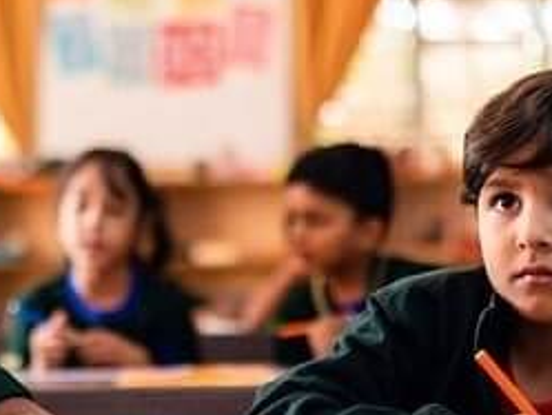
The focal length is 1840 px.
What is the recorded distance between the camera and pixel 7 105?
7.81 meters

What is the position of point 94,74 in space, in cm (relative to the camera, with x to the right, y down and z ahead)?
(-79, -57, 790)

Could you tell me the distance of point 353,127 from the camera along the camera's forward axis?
808 centimetres

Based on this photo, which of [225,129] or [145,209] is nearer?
[145,209]

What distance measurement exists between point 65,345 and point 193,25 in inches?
185

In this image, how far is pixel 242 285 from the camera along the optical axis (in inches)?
312

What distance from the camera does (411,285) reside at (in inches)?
65.5

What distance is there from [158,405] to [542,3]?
628cm

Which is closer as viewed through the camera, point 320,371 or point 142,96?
point 320,371

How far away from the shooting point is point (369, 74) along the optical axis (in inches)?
318

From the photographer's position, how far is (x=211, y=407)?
211cm

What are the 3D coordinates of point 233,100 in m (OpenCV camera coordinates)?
(-0.18, -0.46, 7.90)

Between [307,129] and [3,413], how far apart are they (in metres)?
6.32

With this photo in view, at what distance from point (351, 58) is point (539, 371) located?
20.6ft

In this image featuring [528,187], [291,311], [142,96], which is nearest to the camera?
[528,187]

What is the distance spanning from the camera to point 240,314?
7.64m

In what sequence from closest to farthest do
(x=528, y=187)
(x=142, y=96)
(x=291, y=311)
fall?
1. (x=528, y=187)
2. (x=291, y=311)
3. (x=142, y=96)

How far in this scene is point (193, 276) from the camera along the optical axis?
7.87 m

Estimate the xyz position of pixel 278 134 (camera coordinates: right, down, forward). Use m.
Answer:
(0.01, -0.31, 7.89)

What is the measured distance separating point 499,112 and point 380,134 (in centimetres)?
648

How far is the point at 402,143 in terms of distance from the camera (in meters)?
8.03

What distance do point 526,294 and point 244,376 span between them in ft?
4.49

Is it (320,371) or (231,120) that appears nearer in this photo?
(320,371)
